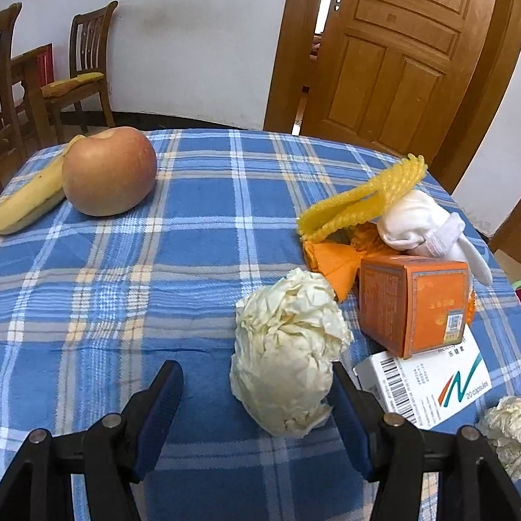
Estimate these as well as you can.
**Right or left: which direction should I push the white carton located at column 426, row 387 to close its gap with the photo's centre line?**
left

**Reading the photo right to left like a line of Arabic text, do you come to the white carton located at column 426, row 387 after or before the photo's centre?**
before

